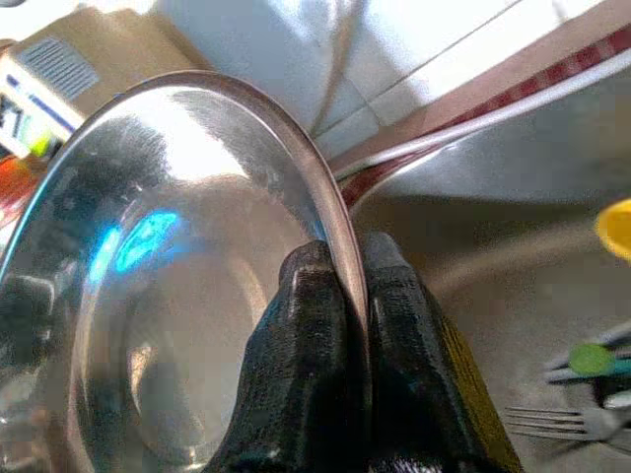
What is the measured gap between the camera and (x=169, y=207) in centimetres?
16.1

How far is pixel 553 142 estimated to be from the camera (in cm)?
29.5

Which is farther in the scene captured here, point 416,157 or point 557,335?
point 416,157

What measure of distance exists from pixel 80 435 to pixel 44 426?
0.018m

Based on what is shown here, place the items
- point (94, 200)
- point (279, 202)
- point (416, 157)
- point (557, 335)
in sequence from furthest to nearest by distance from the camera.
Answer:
point (416, 157) → point (557, 335) → point (94, 200) → point (279, 202)

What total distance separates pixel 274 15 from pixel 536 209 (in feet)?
1.015

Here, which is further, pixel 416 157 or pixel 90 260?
pixel 416 157

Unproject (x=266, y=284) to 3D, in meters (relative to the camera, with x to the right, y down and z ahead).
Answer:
(-0.015, 0.016, 0.127)

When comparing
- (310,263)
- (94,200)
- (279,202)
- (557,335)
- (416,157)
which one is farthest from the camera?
(416,157)

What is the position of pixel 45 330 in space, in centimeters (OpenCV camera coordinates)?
(-12.7, 4.6, 18.7)

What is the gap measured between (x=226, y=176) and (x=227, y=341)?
0.187 ft

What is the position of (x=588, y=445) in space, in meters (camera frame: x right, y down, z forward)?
(0.174, 0.134, 0.251)

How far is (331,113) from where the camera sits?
1.470 feet

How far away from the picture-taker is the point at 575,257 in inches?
13.12

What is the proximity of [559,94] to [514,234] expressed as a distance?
0.140 meters

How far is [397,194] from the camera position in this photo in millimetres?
380

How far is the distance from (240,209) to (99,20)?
350 mm

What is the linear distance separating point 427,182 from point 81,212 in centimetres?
28.2

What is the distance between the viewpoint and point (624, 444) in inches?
9.44

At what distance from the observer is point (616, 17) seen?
0.270m

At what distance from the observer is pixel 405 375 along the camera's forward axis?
0.057m

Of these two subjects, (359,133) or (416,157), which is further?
(359,133)

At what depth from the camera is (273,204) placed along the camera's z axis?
0.126m
